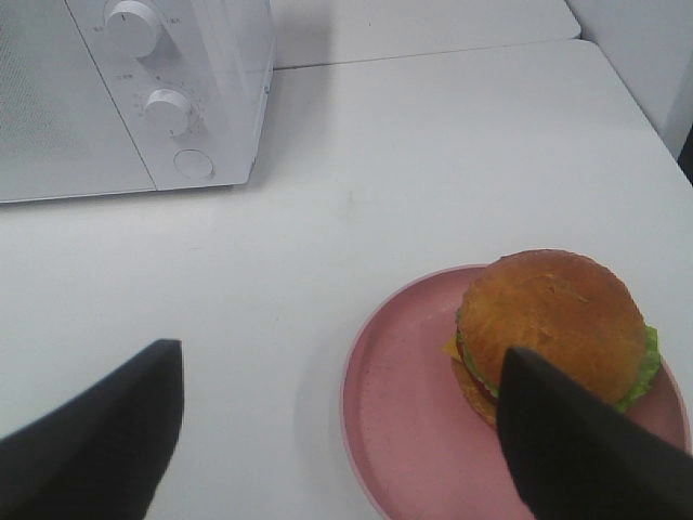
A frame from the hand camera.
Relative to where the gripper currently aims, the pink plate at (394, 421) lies 3.5 cm right and 16.6 cm down.
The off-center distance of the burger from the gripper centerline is 11.0 cm right.
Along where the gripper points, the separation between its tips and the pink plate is 18.8 cm.
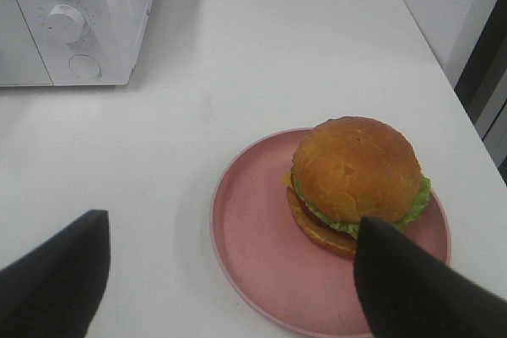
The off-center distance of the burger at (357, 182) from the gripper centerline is 9.5 cm right.
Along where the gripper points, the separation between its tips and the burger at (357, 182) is 18.3 cm.
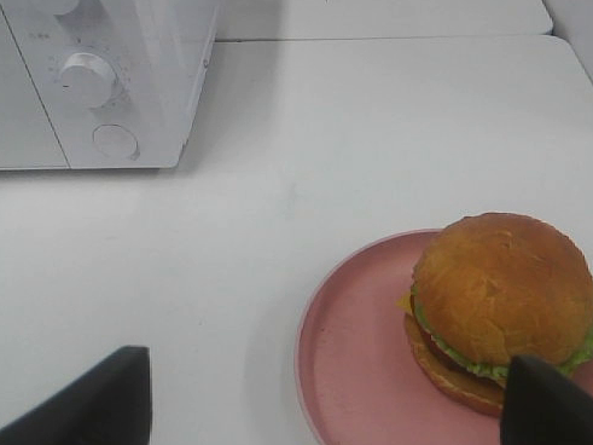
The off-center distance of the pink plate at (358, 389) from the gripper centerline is 2.0 cm right.
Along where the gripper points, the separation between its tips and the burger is 18.9 cm.
